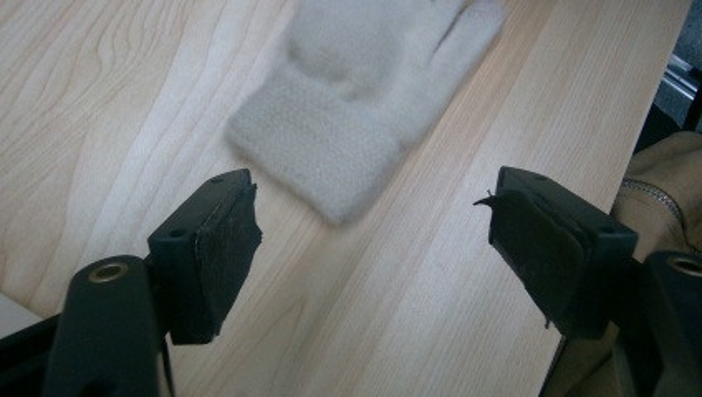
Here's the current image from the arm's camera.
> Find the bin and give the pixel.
I don't see the bin anywhere in the frame.
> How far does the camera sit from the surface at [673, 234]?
21.2 centimeters
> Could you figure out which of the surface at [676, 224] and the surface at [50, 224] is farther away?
the surface at [676, 224]
